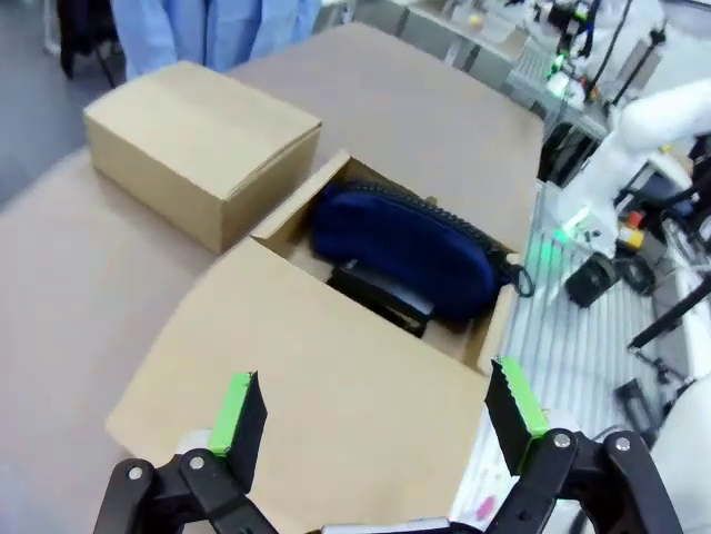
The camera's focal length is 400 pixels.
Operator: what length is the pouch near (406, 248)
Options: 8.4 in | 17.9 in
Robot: 8.4 in
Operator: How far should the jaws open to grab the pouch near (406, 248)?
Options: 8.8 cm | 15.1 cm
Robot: 8.8 cm
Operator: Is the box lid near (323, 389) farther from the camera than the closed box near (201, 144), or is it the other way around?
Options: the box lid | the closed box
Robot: the closed box
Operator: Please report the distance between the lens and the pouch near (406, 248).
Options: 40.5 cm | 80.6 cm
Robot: 40.5 cm
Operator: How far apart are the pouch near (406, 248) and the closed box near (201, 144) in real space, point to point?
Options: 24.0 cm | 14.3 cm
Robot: 24.0 cm
